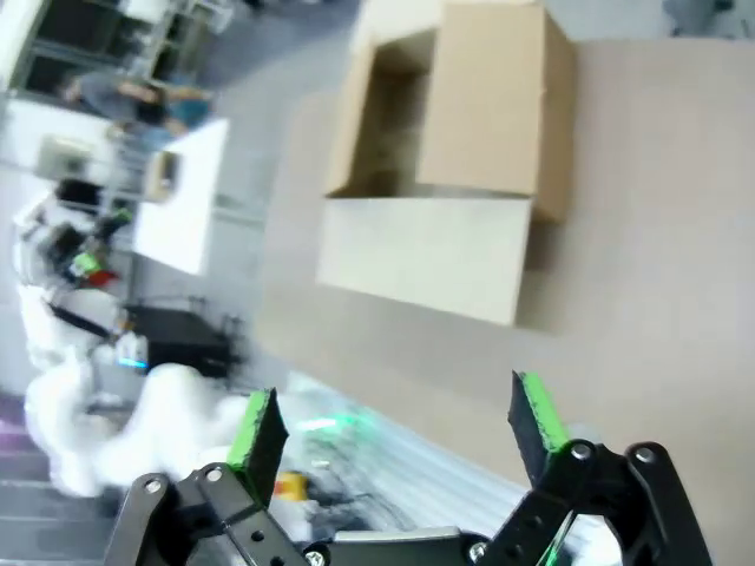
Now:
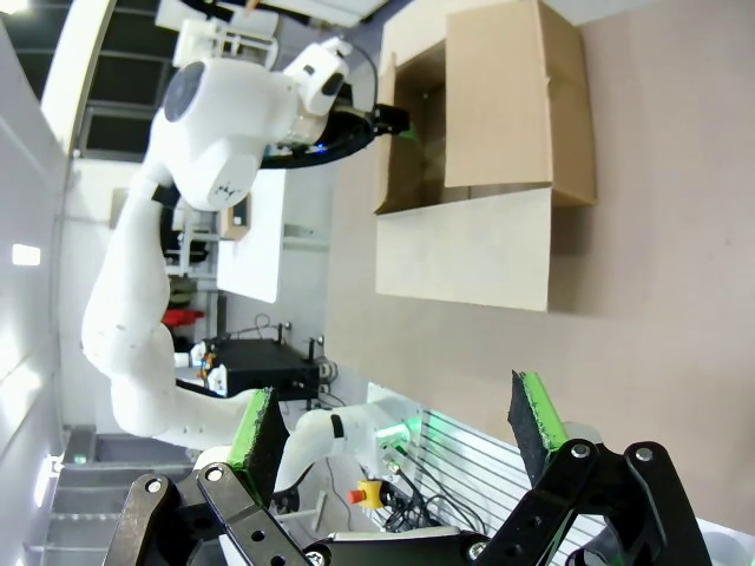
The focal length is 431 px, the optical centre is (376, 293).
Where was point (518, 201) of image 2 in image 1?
[494, 208]
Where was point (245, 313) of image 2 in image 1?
[159, 279]
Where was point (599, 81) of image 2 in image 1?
[588, 100]
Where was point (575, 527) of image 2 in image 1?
hidden
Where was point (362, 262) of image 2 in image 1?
[301, 245]
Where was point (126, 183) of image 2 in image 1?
[57, 130]
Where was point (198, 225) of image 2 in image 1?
[123, 183]
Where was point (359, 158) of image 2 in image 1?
[309, 135]
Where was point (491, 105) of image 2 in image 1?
[480, 105]
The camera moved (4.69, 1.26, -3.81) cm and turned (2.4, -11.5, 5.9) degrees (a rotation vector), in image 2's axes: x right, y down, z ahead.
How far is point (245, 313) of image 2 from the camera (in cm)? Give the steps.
In image 1: (159, 279)
Lens distortion: too large to triangulate
Depth ≈ 460.4 cm
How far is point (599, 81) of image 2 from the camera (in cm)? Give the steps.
In image 1: (588, 100)
Lens distortion: too large to triangulate
Depth ≈ 45.3 cm
